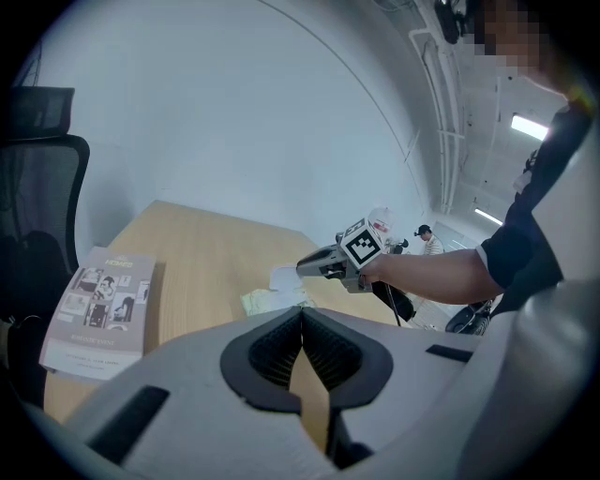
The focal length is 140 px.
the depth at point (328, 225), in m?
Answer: The camera is 1.327 m from point (328, 225).
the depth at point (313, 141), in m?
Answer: The camera is 0.870 m from point (313, 141).
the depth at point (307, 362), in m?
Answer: The camera is 0.236 m from point (307, 362).
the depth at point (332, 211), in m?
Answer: The camera is 1.268 m from point (332, 211).
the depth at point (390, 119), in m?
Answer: The camera is 1.122 m from point (390, 119).
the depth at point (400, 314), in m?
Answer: The camera is 0.778 m from point (400, 314).
